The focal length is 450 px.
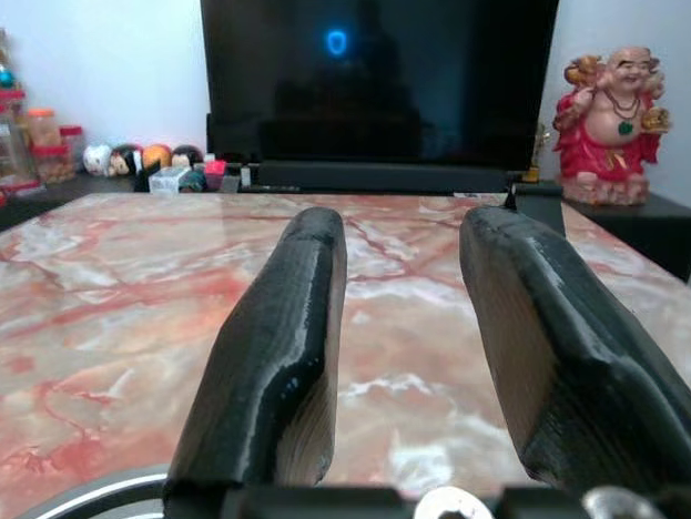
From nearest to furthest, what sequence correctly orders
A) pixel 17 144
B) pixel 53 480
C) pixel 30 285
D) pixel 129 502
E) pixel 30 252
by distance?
pixel 129 502
pixel 53 480
pixel 30 285
pixel 30 252
pixel 17 144

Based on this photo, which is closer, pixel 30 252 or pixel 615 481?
pixel 615 481

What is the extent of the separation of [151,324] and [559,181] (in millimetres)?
1443

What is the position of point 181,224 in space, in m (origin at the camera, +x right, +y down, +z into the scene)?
(-0.251, -0.053, 0.682)

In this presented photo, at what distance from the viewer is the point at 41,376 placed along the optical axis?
1.120 ft

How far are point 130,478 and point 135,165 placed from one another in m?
1.638

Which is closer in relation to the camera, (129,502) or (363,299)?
(129,502)

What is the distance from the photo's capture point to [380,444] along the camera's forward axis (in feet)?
0.912

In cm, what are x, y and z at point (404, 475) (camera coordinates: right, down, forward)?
(3.4, 12.5, 25.7)

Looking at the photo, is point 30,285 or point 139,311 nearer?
point 139,311

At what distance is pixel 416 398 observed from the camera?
1.039 feet

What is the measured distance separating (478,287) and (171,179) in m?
1.419

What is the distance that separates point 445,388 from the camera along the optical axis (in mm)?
327

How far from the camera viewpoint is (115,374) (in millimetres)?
344

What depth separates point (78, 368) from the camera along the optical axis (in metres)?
0.350

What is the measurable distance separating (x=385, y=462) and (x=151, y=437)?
0.148m

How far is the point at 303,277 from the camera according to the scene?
0.068 meters

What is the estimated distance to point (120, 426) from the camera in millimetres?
293

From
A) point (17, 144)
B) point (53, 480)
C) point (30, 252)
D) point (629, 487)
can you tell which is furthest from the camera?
point (17, 144)

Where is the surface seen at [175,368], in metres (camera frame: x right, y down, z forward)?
(-0.133, 0.085, 0.349)

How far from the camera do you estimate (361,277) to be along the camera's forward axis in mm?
502

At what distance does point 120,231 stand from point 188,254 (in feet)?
0.529

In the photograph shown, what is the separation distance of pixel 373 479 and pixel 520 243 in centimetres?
22.1
